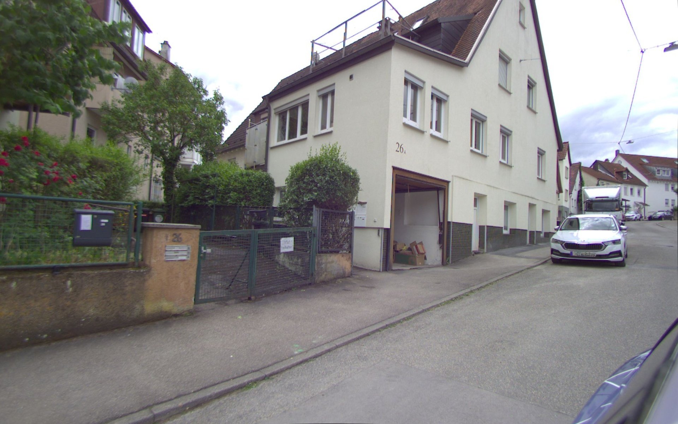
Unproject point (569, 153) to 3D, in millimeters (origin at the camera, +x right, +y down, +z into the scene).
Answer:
(29310, -6574, 43827)

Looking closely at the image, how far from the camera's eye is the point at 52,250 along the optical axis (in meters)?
4.45

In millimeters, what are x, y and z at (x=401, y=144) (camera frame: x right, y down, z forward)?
(1792, -1620, 9346)

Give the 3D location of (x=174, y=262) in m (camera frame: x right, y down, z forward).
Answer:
(-2.14, 0.70, 4.70)

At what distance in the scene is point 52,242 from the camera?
462 centimetres

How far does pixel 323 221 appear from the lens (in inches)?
300

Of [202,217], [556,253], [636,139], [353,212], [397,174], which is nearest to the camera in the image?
[353,212]

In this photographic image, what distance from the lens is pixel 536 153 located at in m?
16.0

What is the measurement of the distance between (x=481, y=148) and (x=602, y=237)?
15.6ft

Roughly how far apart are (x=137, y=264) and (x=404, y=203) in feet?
30.6

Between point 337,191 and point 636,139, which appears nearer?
point 337,191

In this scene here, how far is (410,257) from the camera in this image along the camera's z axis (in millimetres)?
11137

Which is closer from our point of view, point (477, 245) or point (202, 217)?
point (202, 217)

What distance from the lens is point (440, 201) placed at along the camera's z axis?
11.2 meters

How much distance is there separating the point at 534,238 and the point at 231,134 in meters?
20.4

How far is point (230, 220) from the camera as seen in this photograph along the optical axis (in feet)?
34.7

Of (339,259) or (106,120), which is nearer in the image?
(339,259)

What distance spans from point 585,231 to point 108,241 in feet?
38.4

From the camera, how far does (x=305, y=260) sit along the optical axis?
7.23 m

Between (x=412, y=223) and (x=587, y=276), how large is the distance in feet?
17.4

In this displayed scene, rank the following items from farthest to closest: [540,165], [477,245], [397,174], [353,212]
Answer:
[540,165]
[477,245]
[397,174]
[353,212]

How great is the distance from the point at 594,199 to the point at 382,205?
27.9m

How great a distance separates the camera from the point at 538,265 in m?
10.1
